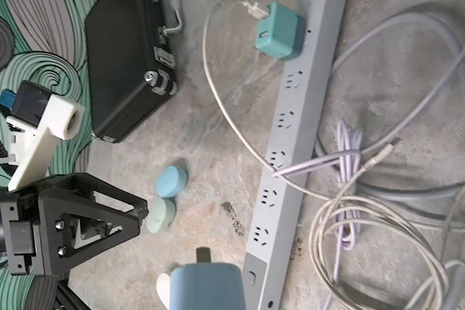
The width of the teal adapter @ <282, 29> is 5 centimetres.
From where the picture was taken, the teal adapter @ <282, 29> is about 30 centimetres away.
